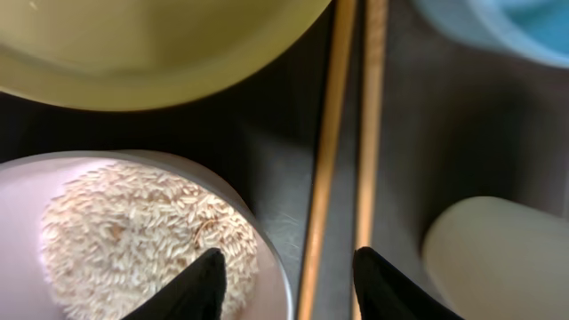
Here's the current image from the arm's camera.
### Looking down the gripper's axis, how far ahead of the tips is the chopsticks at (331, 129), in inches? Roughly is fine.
2 inches

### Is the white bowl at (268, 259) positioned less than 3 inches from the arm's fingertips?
yes

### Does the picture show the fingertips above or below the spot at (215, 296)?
above

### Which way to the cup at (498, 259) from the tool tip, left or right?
right

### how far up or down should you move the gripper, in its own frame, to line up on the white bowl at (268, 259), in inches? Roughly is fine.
1 inch down

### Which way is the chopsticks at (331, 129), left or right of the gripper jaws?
right

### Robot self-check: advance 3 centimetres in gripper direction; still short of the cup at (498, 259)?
no

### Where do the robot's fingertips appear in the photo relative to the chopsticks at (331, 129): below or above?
below

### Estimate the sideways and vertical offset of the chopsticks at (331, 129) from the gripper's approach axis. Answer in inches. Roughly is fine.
right: 1 inch and up: 1 inch

